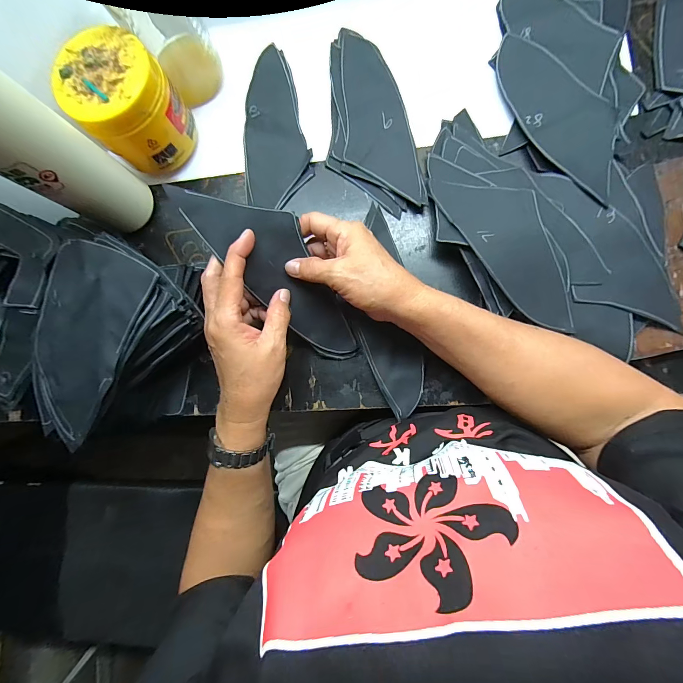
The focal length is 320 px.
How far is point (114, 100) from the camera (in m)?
0.29
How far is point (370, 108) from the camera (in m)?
0.34
